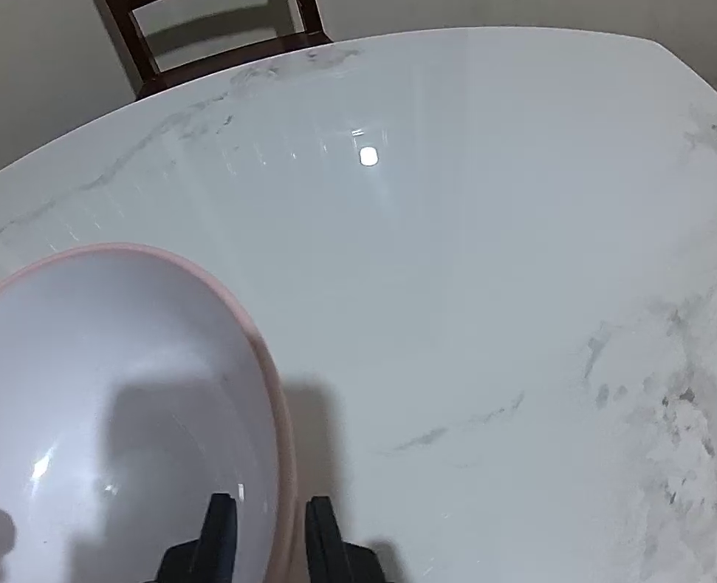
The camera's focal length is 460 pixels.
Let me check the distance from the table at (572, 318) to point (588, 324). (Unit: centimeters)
0.8cm

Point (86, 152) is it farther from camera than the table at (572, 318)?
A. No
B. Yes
B

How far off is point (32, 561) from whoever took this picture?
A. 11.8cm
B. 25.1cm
A

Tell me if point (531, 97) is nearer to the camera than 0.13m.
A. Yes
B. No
B

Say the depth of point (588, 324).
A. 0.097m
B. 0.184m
B

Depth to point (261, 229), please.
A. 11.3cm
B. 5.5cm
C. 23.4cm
C

